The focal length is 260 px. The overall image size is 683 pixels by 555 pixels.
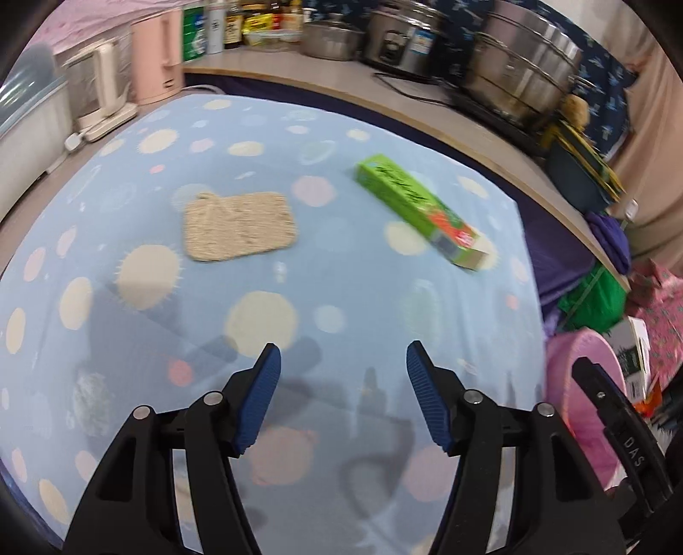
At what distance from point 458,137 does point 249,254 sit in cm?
41.6

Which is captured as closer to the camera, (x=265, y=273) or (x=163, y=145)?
(x=265, y=273)

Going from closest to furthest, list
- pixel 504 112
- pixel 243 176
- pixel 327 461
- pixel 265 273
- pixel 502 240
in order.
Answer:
pixel 327 461, pixel 265 273, pixel 243 176, pixel 502 240, pixel 504 112

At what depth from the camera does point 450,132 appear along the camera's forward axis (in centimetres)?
39.8

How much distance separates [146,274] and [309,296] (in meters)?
0.142

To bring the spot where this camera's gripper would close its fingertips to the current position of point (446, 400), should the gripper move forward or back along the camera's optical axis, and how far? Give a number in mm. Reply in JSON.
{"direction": "back", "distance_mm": 55}

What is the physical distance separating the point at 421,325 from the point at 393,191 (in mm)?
140

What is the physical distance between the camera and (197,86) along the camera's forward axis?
45.0 cm

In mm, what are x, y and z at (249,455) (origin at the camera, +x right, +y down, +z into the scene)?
(-59, 114, 133)

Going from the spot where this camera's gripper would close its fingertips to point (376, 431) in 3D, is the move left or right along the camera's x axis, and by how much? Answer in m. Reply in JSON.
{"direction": "right", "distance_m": 0.024}

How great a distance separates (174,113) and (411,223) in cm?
42.7

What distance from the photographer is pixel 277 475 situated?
0.129 metres

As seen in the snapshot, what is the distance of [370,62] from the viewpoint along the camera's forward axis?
0.565 metres

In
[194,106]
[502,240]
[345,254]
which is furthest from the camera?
[194,106]

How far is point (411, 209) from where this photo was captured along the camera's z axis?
258mm

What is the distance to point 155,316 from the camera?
161mm

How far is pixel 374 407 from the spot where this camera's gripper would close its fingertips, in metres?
0.072

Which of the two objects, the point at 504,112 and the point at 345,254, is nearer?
the point at 345,254

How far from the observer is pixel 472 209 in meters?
0.317

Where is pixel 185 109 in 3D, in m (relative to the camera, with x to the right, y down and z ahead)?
(-0.271, -0.290, 0.326)

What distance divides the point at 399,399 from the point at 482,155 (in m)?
0.421

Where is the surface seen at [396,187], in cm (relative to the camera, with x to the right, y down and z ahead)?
(5.7, -9.4, 26.0)

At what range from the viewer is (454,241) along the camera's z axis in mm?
241

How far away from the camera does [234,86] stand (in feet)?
1.485

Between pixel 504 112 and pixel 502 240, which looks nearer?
pixel 502 240

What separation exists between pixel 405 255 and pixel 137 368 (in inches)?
9.87

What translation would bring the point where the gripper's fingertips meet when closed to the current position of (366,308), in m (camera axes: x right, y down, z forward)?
(0.020, -0.010, 0.077)
